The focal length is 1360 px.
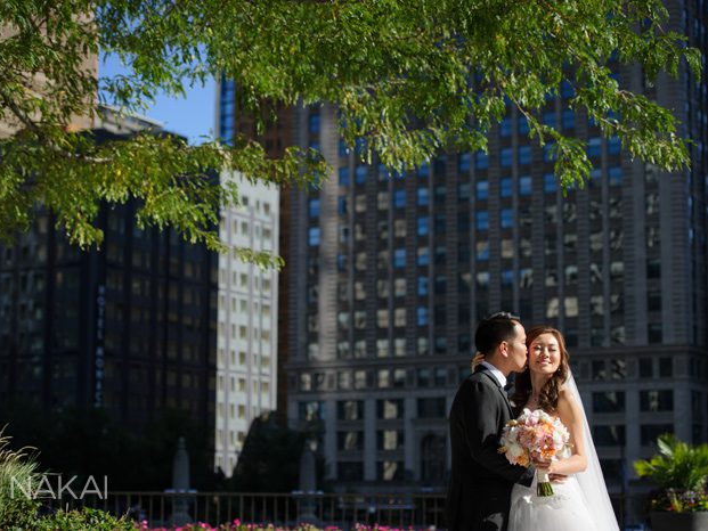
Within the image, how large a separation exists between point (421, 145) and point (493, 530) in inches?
417

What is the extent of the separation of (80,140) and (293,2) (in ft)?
12.1

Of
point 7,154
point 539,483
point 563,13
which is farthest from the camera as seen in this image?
point 7,154

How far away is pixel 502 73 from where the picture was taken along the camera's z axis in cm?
1685

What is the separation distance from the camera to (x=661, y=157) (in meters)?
16.4

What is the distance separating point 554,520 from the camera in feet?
31.8

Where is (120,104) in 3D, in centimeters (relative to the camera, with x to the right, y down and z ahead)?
(-327, -226, 1895)

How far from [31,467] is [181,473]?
160 feet

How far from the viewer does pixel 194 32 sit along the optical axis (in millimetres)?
17854

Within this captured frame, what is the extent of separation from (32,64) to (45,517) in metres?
5.37

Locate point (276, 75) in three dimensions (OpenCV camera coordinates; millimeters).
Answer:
(-1042, -2552, 18209)

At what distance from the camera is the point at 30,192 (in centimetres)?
1945

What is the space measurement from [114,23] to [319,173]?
3.79 metres

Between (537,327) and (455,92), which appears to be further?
(455,92)

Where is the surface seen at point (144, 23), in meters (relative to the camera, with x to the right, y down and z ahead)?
(-2.77, -3.20, 17.85)

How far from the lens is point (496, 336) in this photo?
9378 mm

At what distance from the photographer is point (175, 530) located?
21799mm

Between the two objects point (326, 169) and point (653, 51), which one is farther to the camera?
point (326, 169)

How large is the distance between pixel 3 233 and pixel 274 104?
14.4ft

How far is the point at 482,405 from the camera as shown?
9166mm

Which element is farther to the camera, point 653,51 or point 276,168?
point 276,168

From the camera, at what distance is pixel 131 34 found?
18032 millimetres

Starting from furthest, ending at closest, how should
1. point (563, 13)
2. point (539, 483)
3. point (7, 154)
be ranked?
point (7, 154) → point (563, 13) → point (539, 483)
